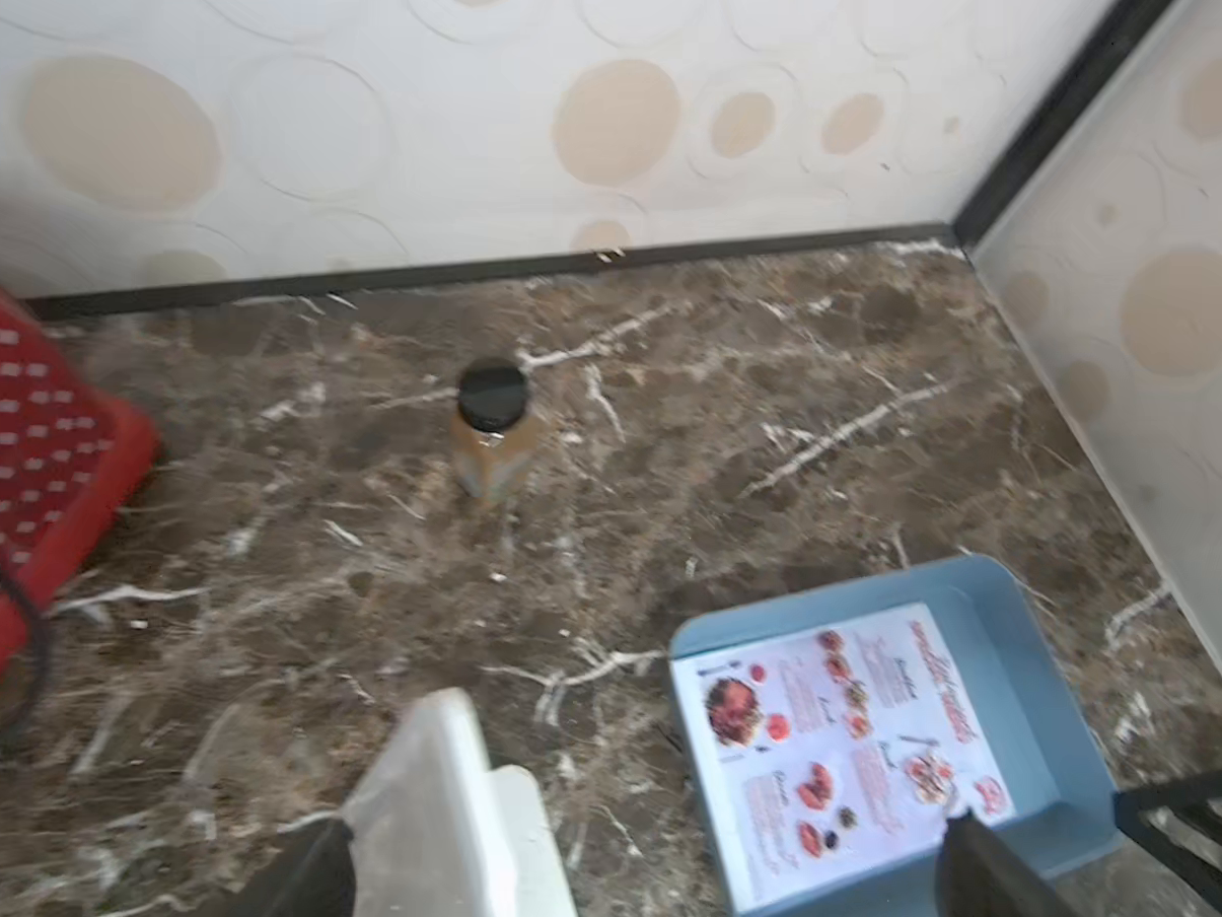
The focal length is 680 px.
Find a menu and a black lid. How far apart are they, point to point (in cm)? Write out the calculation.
Menu: pixel (843, 754), depth ≈ 44.7 cm
Black lid: pixel (491, 381), depth ≈ 39.7 cm
Gap across the image ≈ 31.2 cm
Depth gap = 44.7 - 39.7 = 5.0 cm
Distance = √(gap across the image² + depth gap²) = √(31.2² + 5.0²) = 31.6 cm
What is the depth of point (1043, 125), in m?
0.657
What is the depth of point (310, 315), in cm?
51.5
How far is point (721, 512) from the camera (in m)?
0.515
